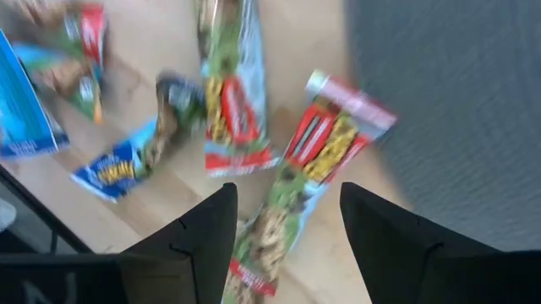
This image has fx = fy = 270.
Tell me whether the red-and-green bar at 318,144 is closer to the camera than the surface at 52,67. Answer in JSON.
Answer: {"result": true}
